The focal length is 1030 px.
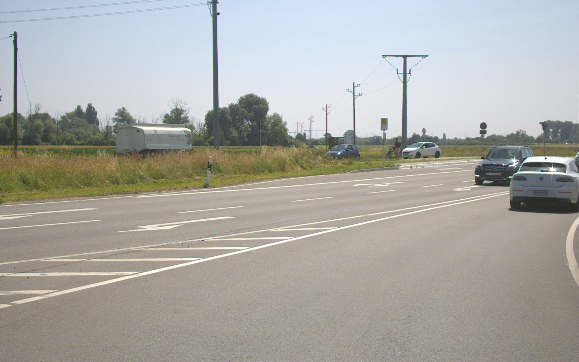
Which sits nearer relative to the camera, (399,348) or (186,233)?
(399,348)

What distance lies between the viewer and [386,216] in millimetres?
23553

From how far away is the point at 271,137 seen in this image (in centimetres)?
6077

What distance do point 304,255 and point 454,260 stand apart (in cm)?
219

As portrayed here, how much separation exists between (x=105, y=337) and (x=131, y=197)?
1957 cm

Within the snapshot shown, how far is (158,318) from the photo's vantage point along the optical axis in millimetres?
9225

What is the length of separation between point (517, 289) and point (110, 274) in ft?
15.8

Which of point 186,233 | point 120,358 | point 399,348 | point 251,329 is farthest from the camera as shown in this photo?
point 186,233

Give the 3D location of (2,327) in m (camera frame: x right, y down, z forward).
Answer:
(-2.36, 1.23, 8.55)

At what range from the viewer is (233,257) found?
14.5m

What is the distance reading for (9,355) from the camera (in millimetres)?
7488

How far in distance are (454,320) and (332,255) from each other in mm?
5322

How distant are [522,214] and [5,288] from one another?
1745 cm

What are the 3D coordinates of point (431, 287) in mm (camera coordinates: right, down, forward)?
(1662, 1268, 11940)

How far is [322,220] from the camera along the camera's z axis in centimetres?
2148

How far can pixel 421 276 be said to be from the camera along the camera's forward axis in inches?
510

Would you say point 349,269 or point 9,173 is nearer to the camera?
point 349,269

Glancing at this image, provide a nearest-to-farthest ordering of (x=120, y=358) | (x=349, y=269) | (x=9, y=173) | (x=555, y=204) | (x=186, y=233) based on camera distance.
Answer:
(x=120, y=358)
(x=349, y=269)
(x=186, y=233)
(x=555, y=204)
(x=9, y=173)

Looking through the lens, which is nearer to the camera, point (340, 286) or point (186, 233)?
point (340, 286)

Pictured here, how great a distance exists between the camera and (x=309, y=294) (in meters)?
11.1

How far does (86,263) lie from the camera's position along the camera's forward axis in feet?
42.9

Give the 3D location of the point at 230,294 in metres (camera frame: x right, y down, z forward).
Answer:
(-0.60, 1.22, 10.85)

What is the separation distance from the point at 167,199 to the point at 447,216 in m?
7.36
